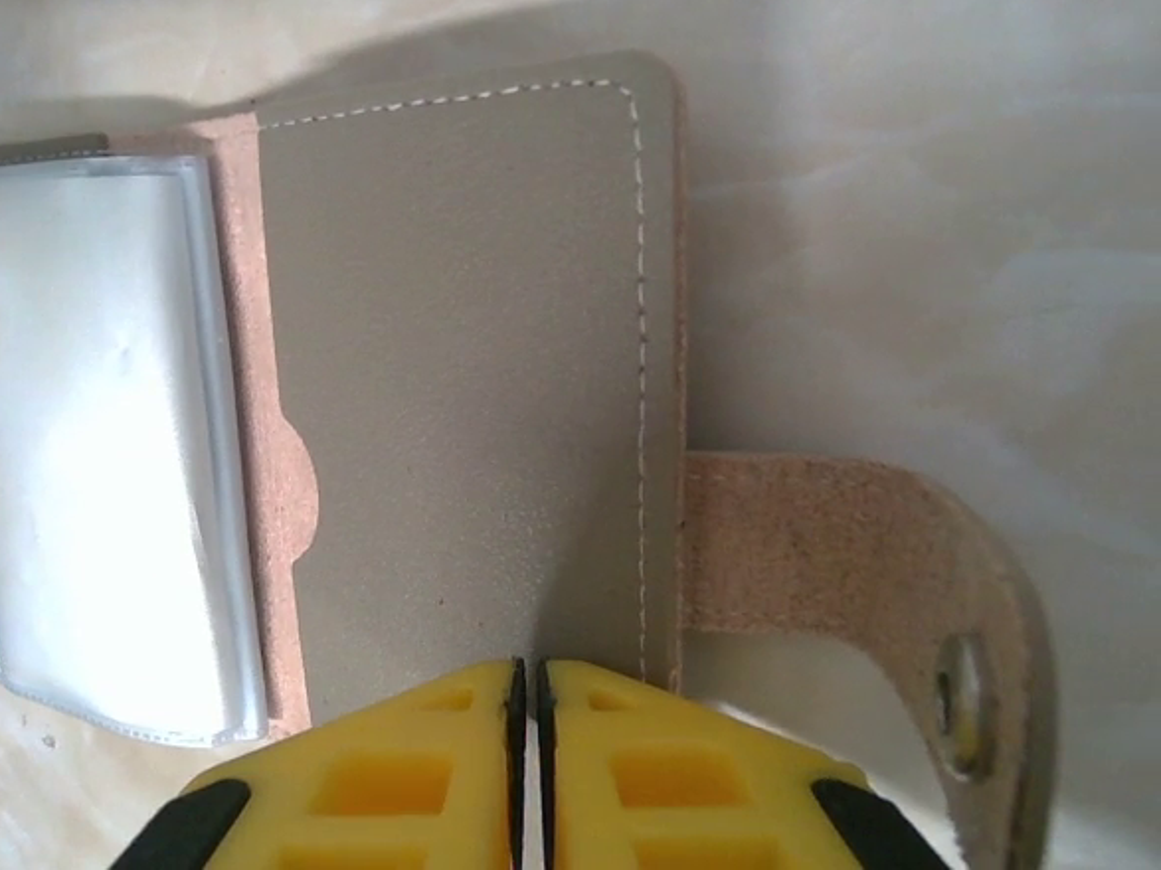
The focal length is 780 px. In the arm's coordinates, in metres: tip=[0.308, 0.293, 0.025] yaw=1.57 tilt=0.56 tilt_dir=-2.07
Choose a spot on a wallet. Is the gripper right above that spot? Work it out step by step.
Wallet: pixel (455, 261)
Spot straight below the gripper: (581, 648)
Error right in the image ≈ -0.009 m
Error up in the image ≈ 0.051 m
Image right, in the arm's axes = (cos(yaw), sin(yaw)) = (cos(1.57), sin(1.57)) = (0.001, 1.000)
Image up, in the arm's axes = (-sin(yaw), cos(yaw)) = (-1.000, 0.001)
Move = error right × image right + error up × image up = -0.009 × (0.001, 1.000) + 0.051 × (-1.000, 0.001) = (-0.051, -0.009) m
New position = tip + move = (0.308, 0.293) + (-0.051, -0.009) = (0.257, 0.284) m
Length of the move = √((-0.051)² + (-0.009)²) = 0.052 m
Lined up (within 0.02 m)? 0.052 ≥ 0.02, so no
